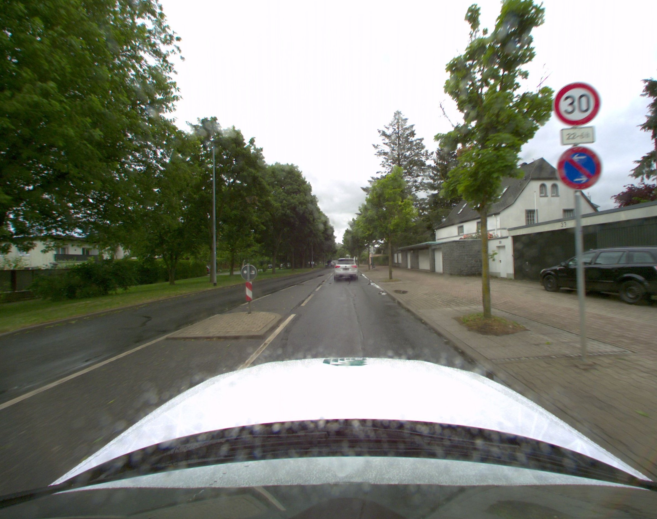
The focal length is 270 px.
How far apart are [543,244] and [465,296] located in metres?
7.14

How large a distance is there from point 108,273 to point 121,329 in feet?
38.8

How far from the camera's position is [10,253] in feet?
43.1

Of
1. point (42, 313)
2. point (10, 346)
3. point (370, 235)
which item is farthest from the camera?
point (370, 235)

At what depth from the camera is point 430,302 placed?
28.0 ft

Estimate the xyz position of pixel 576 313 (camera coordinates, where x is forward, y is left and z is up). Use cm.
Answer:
(573, -559, -120)

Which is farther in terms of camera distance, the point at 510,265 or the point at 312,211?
the point at 312,211

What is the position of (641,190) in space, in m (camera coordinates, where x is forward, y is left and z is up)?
(20.57, -25.75, 5.59)

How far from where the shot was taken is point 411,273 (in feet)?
72.2

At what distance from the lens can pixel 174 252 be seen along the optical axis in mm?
22824

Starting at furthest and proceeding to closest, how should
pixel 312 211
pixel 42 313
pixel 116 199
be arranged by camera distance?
pixel 312 211 → pixel 116 199 → pixel 42 313

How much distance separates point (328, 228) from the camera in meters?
52.3

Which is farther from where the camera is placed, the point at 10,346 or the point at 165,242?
the point at 165,242

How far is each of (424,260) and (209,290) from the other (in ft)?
71.0

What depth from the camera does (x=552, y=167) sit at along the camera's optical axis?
352 cm

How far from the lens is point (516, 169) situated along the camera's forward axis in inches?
182

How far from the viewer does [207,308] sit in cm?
878

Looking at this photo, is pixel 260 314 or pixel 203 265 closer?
pixel 260 314

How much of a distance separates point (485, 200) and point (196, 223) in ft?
64.6

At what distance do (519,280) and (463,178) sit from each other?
440 inches

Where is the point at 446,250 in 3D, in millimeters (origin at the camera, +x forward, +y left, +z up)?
(19270, -8780, 639)

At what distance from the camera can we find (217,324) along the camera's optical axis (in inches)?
245

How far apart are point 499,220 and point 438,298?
20576mm
